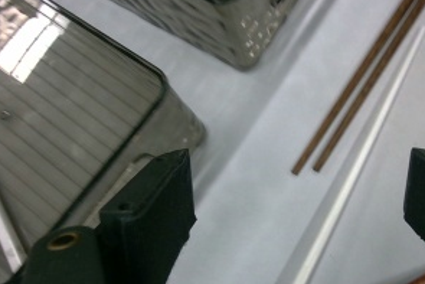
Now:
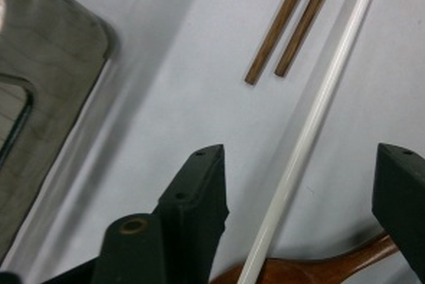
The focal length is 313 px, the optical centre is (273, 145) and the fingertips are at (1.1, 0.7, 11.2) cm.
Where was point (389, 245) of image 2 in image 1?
out of view
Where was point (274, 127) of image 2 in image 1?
[309, 207]
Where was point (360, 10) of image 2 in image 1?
[375, 131]
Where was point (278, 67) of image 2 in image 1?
[316, 164]
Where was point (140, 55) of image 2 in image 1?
[220, 146]
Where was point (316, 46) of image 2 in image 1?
[342, 153]
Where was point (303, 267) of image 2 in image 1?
out of view
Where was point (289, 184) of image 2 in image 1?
[317, 251]
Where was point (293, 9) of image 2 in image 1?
[328, 126]
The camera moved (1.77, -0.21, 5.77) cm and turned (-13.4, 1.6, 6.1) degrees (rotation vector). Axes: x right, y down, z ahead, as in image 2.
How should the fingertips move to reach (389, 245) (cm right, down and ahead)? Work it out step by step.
In image 1: out of view, so can't triangulate
Estimated depth ≈ 13.5 cm
Right of the camera = (x - centre x) × depth / focal length = (389 - 273) × 13.5 / 313 = 5.0 cm
Down from the camera = (y - centre y) × depth / focal length = (245 - 145) × 13.5 / 313 = 4.3 cm
Offset = (right, down, depth) - fingertips = (5.0, 4.3, 13.5) - (1.1, 0.7, 11.2) = (3.9, 3.6, 2.3) cm
Would closing now pinch that exact spot? no
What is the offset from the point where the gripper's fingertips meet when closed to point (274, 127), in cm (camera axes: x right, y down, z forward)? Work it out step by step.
In image 1: (309, 207)
Lens distortion: small
Corrected for the turn = (309, 207) rotated by (13.4, -1.6, -6.1) degrees = (302, 129)
Disparity in x = 302 - 274 = 28 px
Pixels from centre = 302 - 273 = 29 px
Depth = (focal length × move right - pixels from centre × move ahead) / disparity = (313 × 1.77 - 29 × 5.77) / 28 = (554.01 - 167.33) / 28 = 386.68 / 28 = 13.8 cm
Right of the camera = (x - centre x) × depth / focal length = (274 - 273) × 13.8 / 313 = 0.0 cm
Down from the camera = (y - centre y) × depth / focal length = (127 - 145) × 13.8 / 313 = -0.8 cm
Offset = (right, down, depth) - fingertips = (0.0, -0.8, 13.8) - (1.1, 0.7, 11.2) = (-1.1, -1.5, 2.6) cm
Would closing now pinch that exact spot? no
